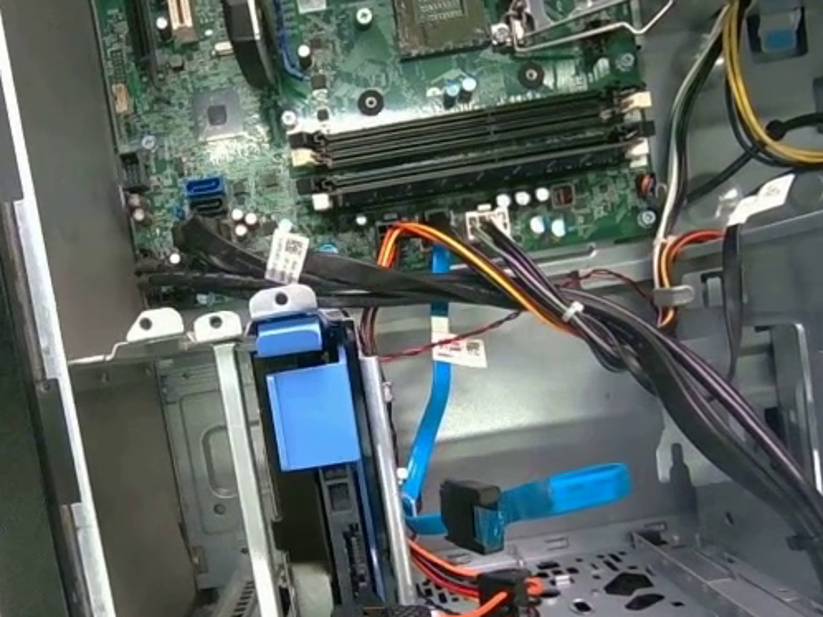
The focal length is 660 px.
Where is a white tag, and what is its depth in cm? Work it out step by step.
Position in the image: (770, 196)
Opposite edges: (731, 215), (790, 185)
Span in pixels = √((790 − 731)² + (215 − 185)²) = 66 px
Physical span ≈ 2.2 cm
Depth = focal length × physical span ÷ span in pixels = 660 × 2.2 ÷ 66 = 22.0 cm
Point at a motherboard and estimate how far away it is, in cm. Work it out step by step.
Position in the image: (329, 111)
Opposite edges: (114, 122), (646, 109)
Span in pixels = √((646 − 114)² + (122 − 109)²) = 532 px
Physical span ≈ 24.2 cm
Depth = focal length × physical span ÷ span in pixels = 660 × 24.2 ÷ 532 = 30.0 cm
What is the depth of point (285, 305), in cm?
17.0
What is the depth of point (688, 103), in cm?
29.6
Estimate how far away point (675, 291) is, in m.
0.277
